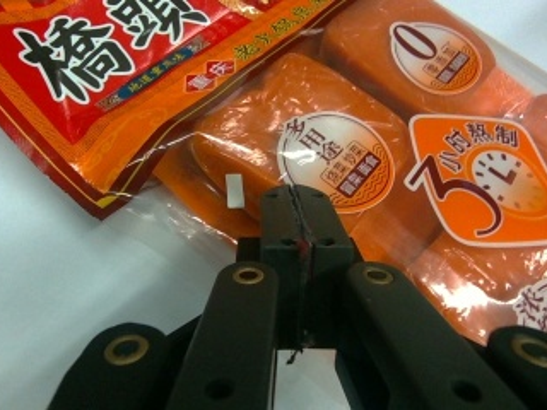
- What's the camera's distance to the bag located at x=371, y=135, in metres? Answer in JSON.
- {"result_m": 0.106}
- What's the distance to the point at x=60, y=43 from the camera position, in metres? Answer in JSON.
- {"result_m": 0.120}
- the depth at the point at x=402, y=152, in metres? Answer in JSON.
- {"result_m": 0.105}
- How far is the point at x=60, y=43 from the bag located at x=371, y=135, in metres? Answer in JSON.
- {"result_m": 0.106}
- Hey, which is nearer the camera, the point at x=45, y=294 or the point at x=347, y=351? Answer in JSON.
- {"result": "point at x=347, y=351"}
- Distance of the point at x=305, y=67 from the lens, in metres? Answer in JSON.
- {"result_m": 0.122}
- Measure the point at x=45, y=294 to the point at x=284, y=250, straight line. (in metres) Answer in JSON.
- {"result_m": 0.074}
